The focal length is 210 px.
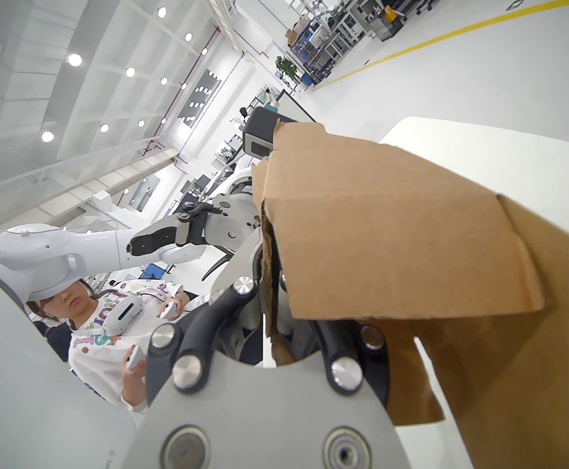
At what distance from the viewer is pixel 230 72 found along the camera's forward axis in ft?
17.380

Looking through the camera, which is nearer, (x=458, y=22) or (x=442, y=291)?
(x=442, y=291)

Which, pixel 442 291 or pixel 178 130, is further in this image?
pixel 178 130

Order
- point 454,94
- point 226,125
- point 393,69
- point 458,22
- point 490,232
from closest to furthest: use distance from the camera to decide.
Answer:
point 490,232 < point 454,94 < point 458,22 < point 393,69 < point 226,125

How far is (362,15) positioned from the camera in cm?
228.1

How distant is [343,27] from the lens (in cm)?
275.4

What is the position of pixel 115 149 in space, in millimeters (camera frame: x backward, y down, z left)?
(-5021, -1765, 4120)

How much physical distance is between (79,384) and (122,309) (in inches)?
18.65

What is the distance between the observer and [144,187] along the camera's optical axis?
5.439 m

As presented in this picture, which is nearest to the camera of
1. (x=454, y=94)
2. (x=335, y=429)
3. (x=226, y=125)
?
(x=335, y=429)

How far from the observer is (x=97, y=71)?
11.772 feet

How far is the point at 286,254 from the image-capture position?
6.9cm

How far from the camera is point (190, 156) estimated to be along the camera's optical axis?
5.764m

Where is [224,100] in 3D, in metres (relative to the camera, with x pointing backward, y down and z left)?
(-5.406, -3.139, 1.481)

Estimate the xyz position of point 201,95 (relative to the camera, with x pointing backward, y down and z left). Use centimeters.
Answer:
(-562.6, -341.9, 219.2)

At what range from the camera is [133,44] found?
3.812m

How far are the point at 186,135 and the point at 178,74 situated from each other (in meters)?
1.625

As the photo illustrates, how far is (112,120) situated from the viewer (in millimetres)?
4550

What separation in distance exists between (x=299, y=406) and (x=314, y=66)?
4.155 meters

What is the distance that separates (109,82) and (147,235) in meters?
5.746

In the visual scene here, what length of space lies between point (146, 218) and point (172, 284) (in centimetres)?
523.5

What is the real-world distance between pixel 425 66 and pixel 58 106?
17.824ft

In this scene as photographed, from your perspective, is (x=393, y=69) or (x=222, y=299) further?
(x=393, y=69)
